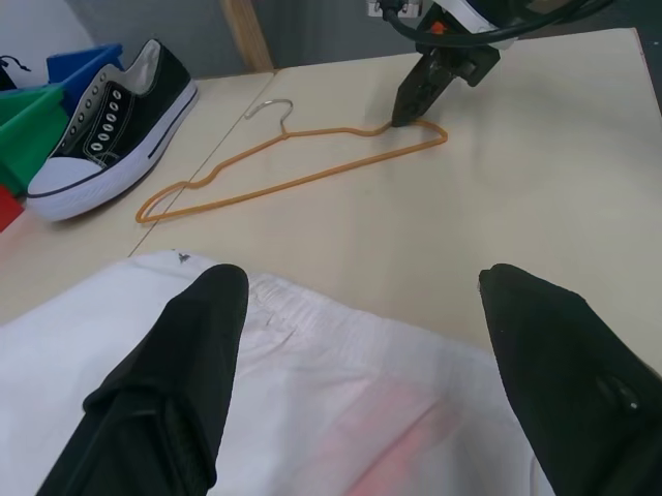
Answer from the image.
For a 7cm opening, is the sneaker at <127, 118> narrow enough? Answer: no
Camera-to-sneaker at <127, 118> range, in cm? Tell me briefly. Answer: The sneaker at <127, 118> sits 43.7cm from the camera.
